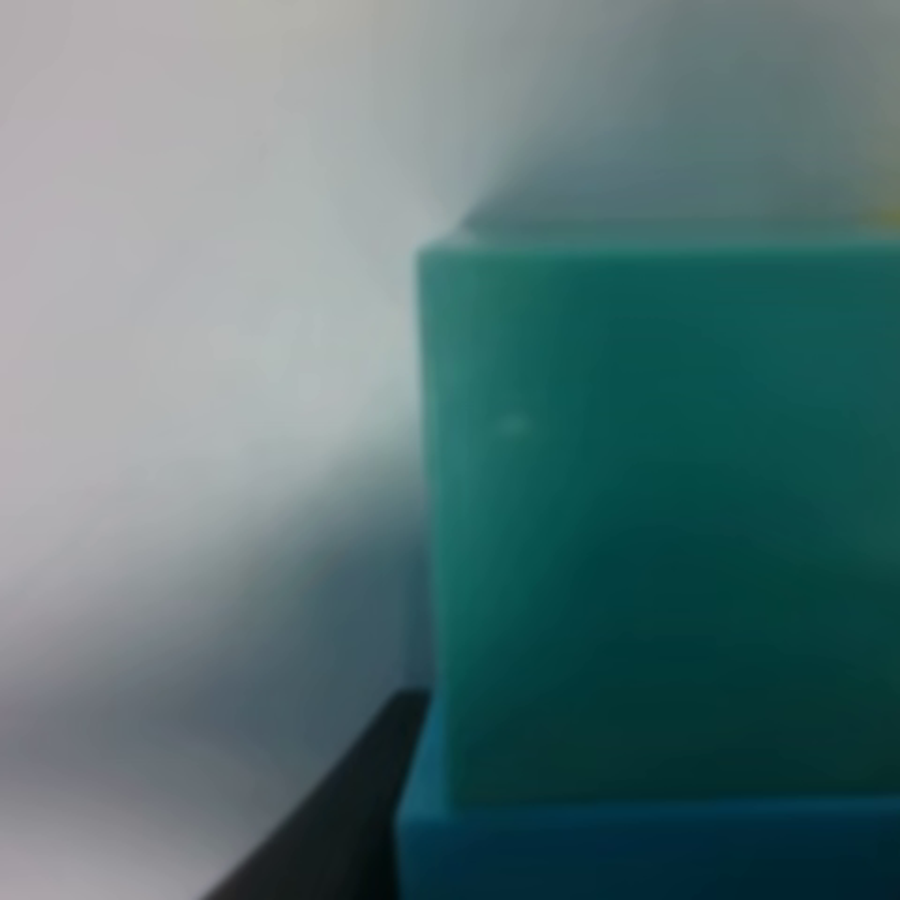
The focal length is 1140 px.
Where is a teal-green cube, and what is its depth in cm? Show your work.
Location: (719, 454)
Edges: (720, 239), (720, 795)
Size in pixels = 795 - 239 = 556 px
True size ≈ 4.1 cm
Depth = focal length × true size / size in pixels = 1140 × 4.1 / 556 = 8.4 cm
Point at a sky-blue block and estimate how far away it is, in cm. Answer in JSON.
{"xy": [861, 848], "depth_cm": 8.7}
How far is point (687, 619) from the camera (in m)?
0.081
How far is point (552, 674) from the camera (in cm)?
8.2
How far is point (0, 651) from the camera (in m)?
0.118
